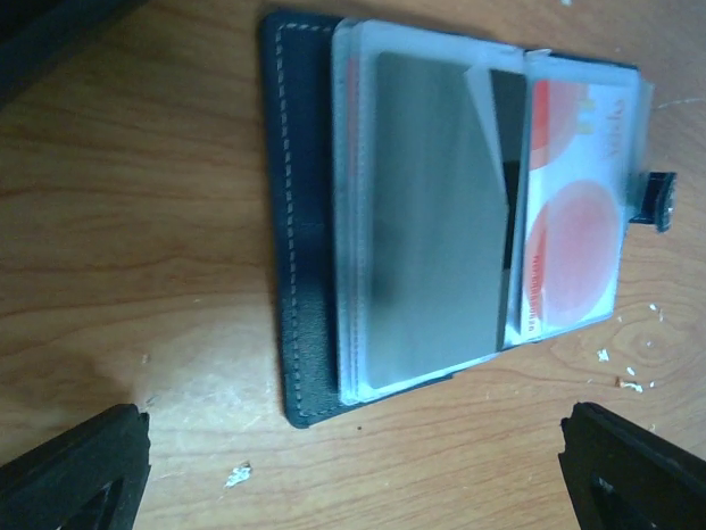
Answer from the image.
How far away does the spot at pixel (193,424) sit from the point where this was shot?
About 109 mm.
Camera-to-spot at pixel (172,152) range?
Looks like 94 mm.
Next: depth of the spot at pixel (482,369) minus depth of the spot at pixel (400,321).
The spot at pixel (482,369) is farther by 44 mm.
